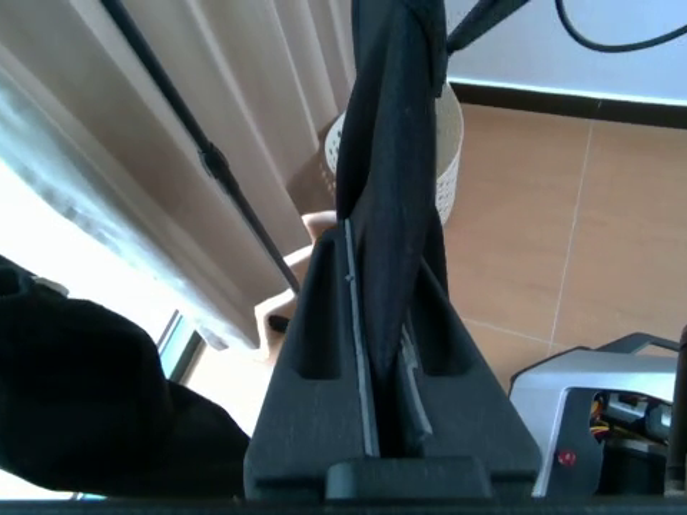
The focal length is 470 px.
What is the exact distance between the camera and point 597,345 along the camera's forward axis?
123.4 centimetres

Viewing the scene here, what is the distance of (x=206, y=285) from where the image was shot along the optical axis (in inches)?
42.73

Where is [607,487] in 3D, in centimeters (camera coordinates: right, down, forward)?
(50.2, 43.8, 89.9)

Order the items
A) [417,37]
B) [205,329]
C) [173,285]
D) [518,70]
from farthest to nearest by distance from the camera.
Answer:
[518,70], [205,329], [173,285], [417,37]

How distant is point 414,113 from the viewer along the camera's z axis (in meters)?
0.10

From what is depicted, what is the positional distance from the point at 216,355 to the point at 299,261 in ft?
1.29

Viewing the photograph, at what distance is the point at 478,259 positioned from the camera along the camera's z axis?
4.668 feet

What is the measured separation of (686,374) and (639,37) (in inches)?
47.29

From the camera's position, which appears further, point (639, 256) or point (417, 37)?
point (639, 256)

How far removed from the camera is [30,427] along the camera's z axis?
1.158 ft

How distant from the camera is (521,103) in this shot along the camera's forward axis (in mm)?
1627

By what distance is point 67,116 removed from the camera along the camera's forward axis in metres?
0.70

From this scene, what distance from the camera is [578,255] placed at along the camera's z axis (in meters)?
1.36

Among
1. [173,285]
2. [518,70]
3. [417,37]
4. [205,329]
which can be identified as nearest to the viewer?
[417,37]

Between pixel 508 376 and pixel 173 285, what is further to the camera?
pixel 508 376

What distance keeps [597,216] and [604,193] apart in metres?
0.09

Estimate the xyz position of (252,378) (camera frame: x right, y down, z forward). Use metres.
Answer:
(-0.269, 0.356, 1.376)

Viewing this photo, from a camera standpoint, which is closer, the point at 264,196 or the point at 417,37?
the point at 417,37

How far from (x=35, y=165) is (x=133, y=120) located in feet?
0.59

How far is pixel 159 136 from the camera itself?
83.5 cm

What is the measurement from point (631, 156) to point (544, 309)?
60.4 cm

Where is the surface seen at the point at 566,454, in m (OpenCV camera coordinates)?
(0.429, 0.380, 0.910)

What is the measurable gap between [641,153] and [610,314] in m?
0.57
